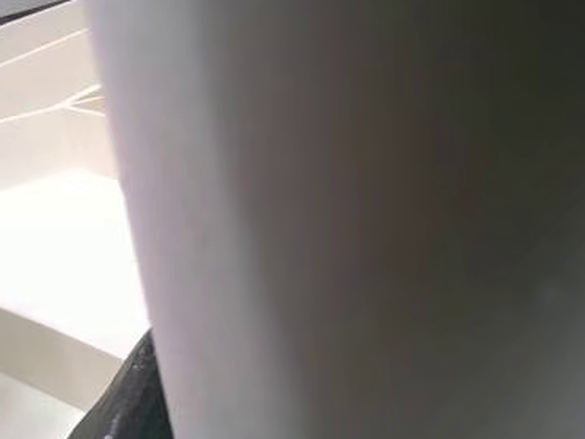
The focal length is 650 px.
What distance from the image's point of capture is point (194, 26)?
46 mm

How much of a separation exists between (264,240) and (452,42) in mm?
20

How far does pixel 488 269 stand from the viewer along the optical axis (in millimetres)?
48

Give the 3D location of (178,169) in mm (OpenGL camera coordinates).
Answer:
(-9, 4, -52)

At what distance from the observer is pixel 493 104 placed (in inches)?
1.69

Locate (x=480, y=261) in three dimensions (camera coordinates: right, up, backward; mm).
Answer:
(14, -3, -48)

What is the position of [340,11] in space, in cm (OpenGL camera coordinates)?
(0.3, 1.3, -4.2)

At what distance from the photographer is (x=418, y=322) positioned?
50 mm

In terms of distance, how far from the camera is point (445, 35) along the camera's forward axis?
1.63 inches

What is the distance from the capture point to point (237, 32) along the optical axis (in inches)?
1.75

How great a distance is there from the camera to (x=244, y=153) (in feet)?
0.157

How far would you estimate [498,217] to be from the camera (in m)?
0.046

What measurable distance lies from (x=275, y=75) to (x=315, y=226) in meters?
0.011

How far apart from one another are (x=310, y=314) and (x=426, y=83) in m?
0.020

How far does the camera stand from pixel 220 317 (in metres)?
0.055
